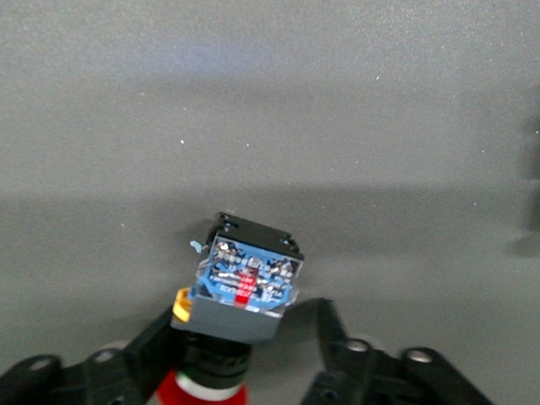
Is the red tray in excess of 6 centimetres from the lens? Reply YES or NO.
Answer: Can't see any red tray
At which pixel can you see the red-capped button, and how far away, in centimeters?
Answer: (x=248, y=288), 11.1 centimetres
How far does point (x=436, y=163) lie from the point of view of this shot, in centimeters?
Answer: 14.0
